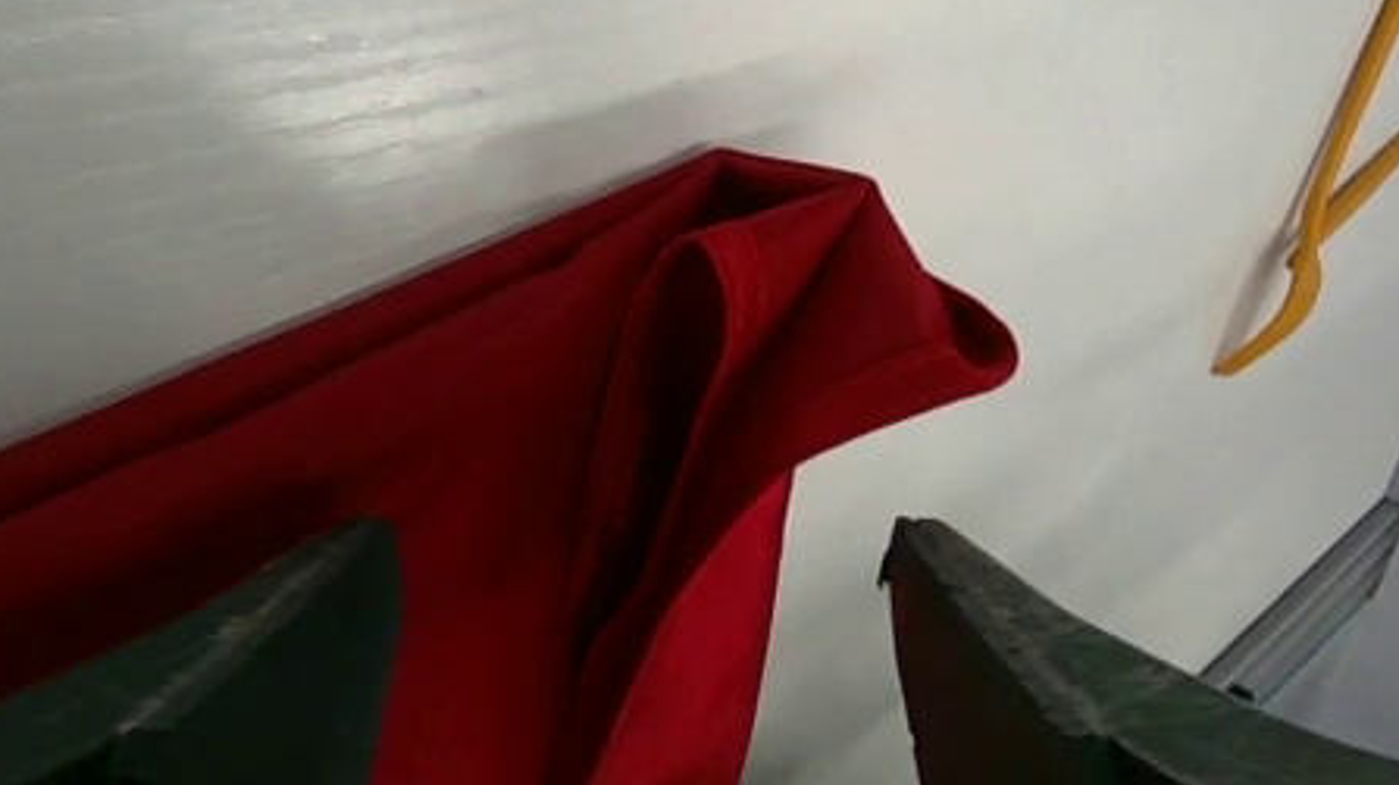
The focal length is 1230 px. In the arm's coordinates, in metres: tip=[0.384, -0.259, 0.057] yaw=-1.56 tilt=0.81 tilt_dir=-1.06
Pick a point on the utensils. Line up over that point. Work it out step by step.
Utensils: pixel (1337, 154)
Spot straight below the gripper: (461, 413)
Offset right in the image ≈ 0.324 m
Offset up in the image ≈ -0.040 m, ignoring height (the point only appears above the landing spot because of the viewpoint)
Image right, in the arm's axes = (cos(yaw), sin(yaw)) = (cos(-1.56), sin(-1.56)) = (0.011, -1.000)
Image up, in the arm's axes = (-sin(yaw), cos(yaw)) = (1.000, 0.011)
Move = offset right × image right + offset up × image up = 0.324 × (0.011, -1.000) + (-0.040) × (1.000, 0.011) = (-0.036, -0.324) m
New position = tip + move = (0.384, -0.259) + (-0.036, -0.324) = (0.348, -0.583) m
Distance to move = √((-0.036)² + (-0.324)²) = 0.326 m
Lined up to begin with (within 0.02 m)? 0.326 ≥ 0.02, so no
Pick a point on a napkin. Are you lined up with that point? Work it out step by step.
Napkin: pixel (715, 323)
Spot straight below the gripper: (461, 413)
Offset right in the image ≈ 0.039 m
Offset up in the image ≈ 0.005 m
Image right, in the arm's axes = (cos(yaw), sin(yaw)) = (cos(-1.56), sin(-1.56)) = (0.011, -1.000)
Image up, in the arm's axes = (-sin(yaw), cos(yaw)) = (1.000, 0.011)
Move = offset right × image right + offset up × image up = 0.039 × (0.011, -1.000) + 0.005 × (1.000, 0.011) = (0.005, -0.039) m
New position = tip + move = (0.384, -0.259) + (0.005, -0.039) = (0.389, -0.298) m
Distance to move = √(0.005² + (-0.039)²) = 0.039 m
Lined up (within 0.02 m)? 0.039 ≥ 0.02, so no
